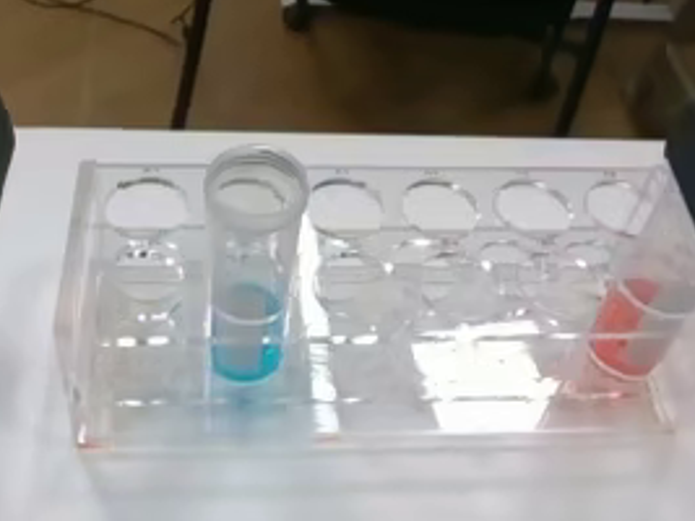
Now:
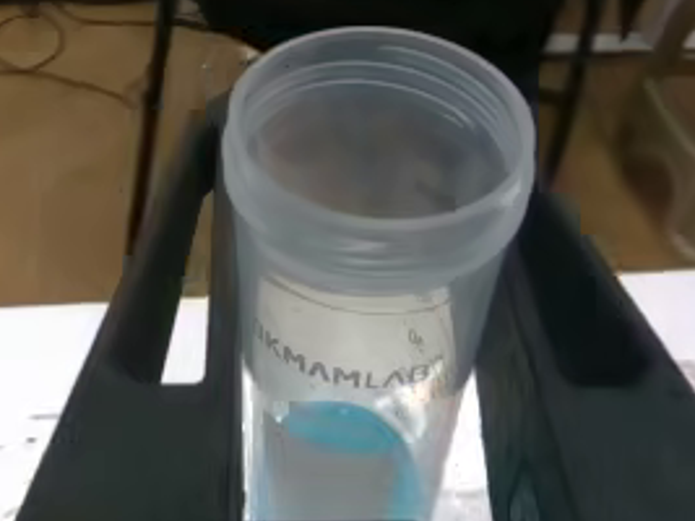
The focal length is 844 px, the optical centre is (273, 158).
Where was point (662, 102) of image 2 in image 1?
[681, 66]
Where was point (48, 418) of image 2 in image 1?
[152, 204]
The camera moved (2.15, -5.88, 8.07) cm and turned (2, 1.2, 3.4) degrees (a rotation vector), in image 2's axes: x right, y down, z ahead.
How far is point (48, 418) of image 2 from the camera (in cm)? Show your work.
Match in image 1: (152, 204)
Lens distortion: small
Without the rotation = (152, 204) rotated by (-2, -1.2, -3.4) degrees = (137, 241)
Parallax in y = 241 − 418 = -177 px
Pixels from centre = 241 − 158 = 83 px
Depth = (focal length × move down − pixels from centre × move ahead) / parallax = (844 × (-5.88) − 83 × 8.07) / (-177) = (-4962.72 − 669.81) / (-177) = -5632.53 / (-177) = 31.8 cm
